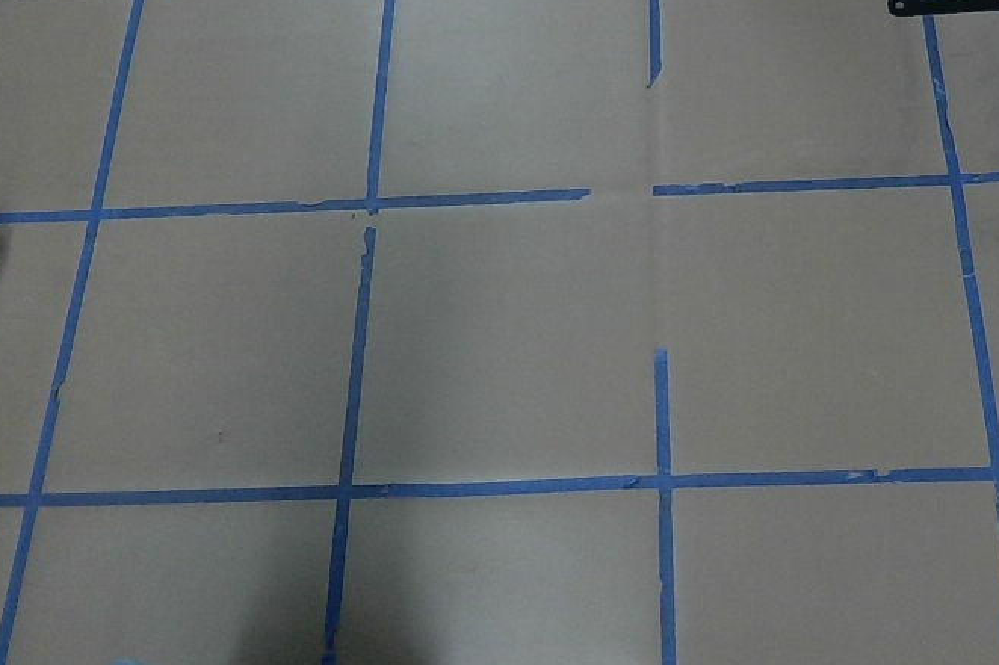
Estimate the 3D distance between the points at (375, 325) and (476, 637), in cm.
25.2
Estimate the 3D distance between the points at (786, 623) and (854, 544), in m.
0.074
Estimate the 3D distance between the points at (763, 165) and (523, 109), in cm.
21.4
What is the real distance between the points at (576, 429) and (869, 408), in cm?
22.3
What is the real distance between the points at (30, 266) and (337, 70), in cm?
30.3
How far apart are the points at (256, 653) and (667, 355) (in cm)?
36.4
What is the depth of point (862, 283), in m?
0.839
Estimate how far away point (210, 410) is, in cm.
82.8
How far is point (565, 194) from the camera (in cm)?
89.0
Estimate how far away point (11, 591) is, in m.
0.775
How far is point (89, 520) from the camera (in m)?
0.798
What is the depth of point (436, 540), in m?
0.775
